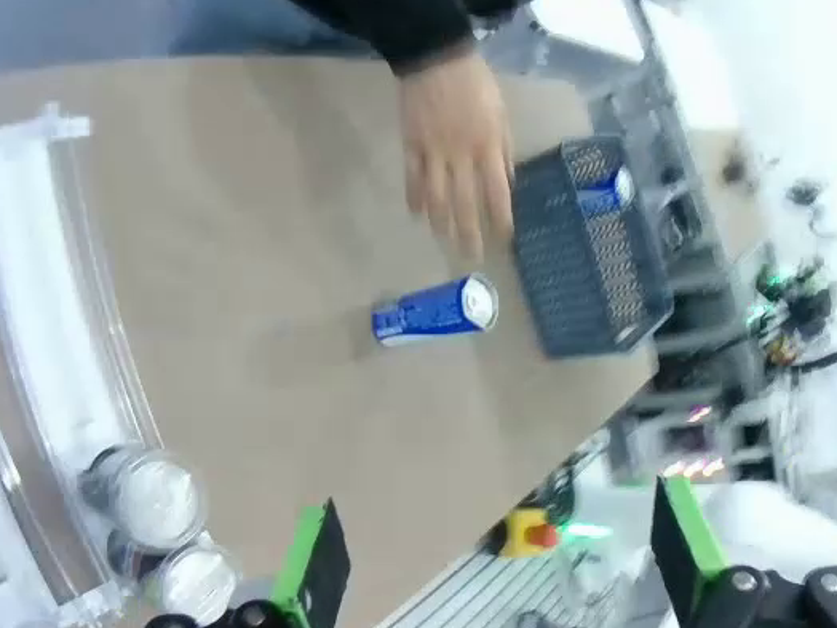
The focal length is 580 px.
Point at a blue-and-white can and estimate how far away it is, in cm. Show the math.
Location: (460, 306)
Edge pixels: (431, 287), (438, 335)
Apparent size = sqrt((438 - 431)**2 + (335 - 287)**2) = 49 px
Actual size ~ 4.7 cm
Distance = focal length * actual size / apparent size = 580 * 4.7 / 49 = 55.6 cm
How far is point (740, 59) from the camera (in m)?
3.426
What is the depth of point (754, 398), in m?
2.581
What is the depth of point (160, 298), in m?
0.426
